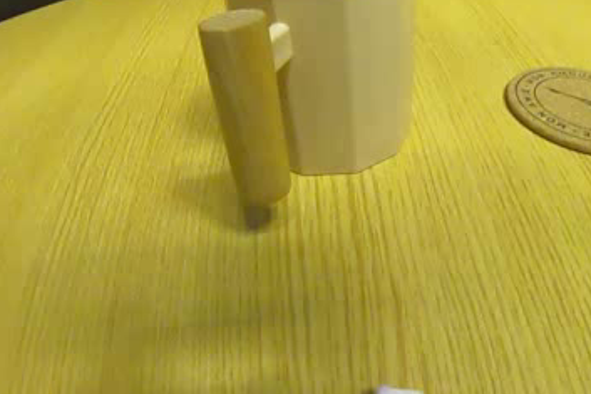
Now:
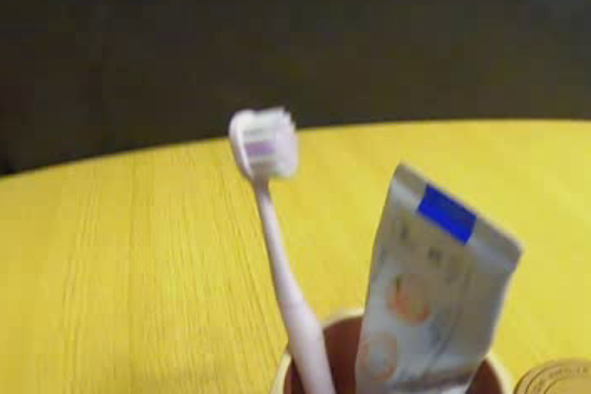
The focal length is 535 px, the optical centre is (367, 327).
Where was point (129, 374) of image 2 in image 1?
[179, 73]
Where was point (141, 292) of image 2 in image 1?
hidden
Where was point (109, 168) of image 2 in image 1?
out of view
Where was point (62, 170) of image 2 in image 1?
out of view
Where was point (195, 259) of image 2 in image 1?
hidden
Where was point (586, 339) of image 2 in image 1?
out of view
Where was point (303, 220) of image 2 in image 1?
out of view
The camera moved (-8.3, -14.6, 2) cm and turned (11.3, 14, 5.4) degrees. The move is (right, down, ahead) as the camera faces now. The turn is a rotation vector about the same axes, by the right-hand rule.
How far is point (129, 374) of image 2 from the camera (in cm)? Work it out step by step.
In image 1: (179, 73)
Lens distortion: too large to triangulate
Depth ~ 27.3 cm
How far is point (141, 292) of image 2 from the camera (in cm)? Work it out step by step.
In image 1: hidden, so can't triangulate
Depth ~ 32.0 cm
